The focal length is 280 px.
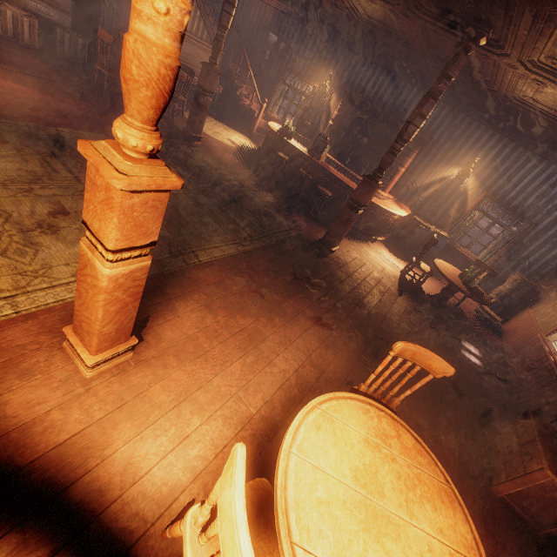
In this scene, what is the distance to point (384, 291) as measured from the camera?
18.9 ft

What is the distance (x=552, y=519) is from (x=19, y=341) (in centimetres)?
530

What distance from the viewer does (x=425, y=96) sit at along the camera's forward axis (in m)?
4.22

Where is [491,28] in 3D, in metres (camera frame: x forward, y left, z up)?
(3.63, -2.78, 3.26)

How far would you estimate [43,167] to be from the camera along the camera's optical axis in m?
3.58

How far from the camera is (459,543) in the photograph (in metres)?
1.64

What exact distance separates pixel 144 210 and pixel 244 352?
192cm

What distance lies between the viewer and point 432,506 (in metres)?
1.74

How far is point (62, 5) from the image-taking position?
652cm

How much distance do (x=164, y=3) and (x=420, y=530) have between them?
2780mm

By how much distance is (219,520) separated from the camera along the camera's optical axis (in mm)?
1004

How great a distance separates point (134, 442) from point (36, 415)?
633 millimetres

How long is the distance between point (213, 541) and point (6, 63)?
8.40 meters

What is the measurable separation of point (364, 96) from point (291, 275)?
7454 millimetres

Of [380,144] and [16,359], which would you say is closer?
[16,359]

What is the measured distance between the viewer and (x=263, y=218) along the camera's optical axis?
5.53m

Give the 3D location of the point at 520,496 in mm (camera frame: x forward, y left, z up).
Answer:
(3049, -2644, -2387)

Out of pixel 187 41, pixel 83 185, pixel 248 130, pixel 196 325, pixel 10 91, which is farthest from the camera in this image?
pixel 248 130

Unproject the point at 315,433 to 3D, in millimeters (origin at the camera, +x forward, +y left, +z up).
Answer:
(1731, -230, -966)

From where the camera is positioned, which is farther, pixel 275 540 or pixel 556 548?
pixel 556 548

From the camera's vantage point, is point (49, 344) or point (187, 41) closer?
point (49, 344)

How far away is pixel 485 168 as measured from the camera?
7902 mm

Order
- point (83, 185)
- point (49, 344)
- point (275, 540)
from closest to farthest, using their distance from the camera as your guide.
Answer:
1. point (275, 540)
2. point (49, 344)
3. point (83, 185)
